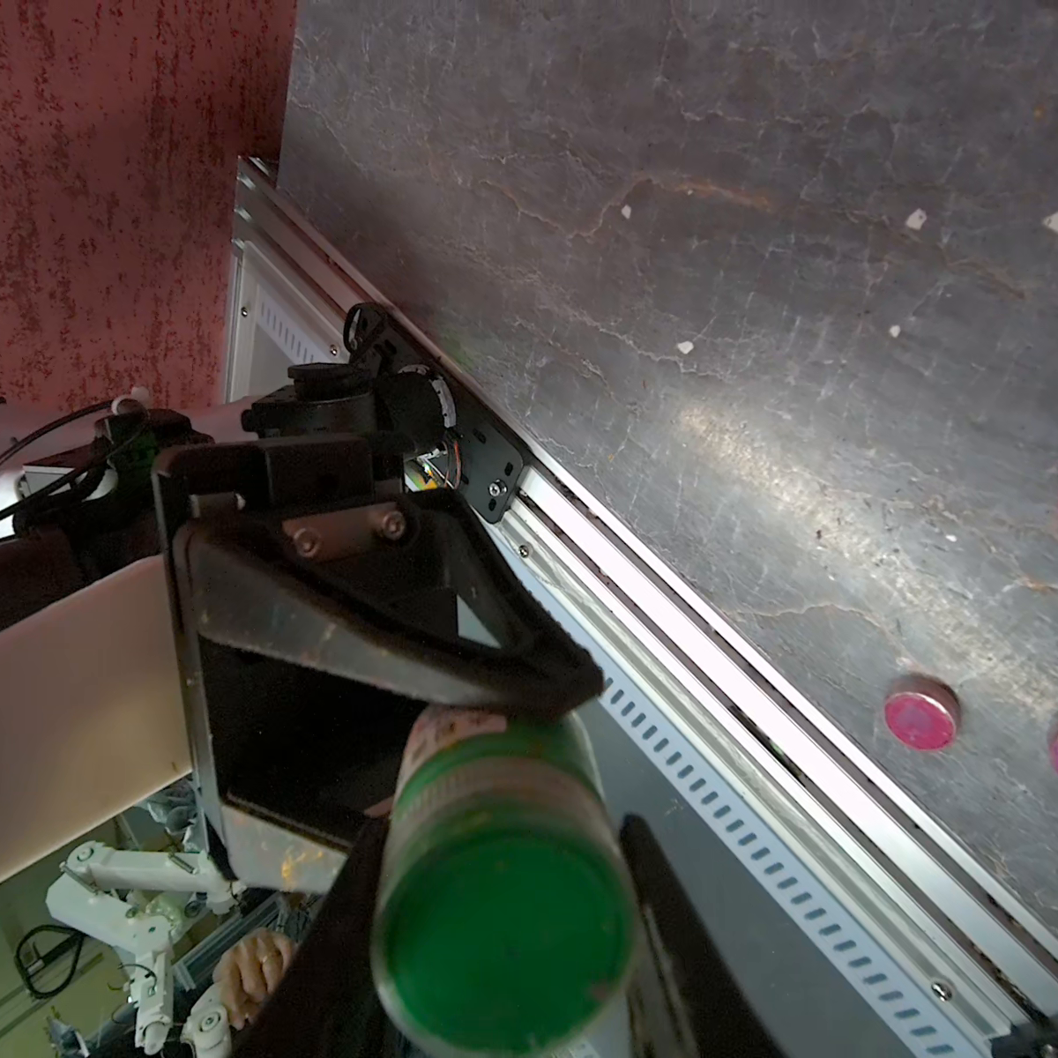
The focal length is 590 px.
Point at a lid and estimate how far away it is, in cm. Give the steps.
Location: (506, 920)
Endpoints: (382, 910), (627, 967)
Size in the image = √((627 − 382)² + (967 − 910)²) = 252 px
Physical size ≈ 3.0 cm
Depth = focal length × physical size ÷ size in the image = 590 × 3.0 ÷ 252 = 7.0 cm
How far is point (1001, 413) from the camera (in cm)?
25.9
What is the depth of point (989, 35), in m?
0.228
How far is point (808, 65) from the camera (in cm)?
26.7
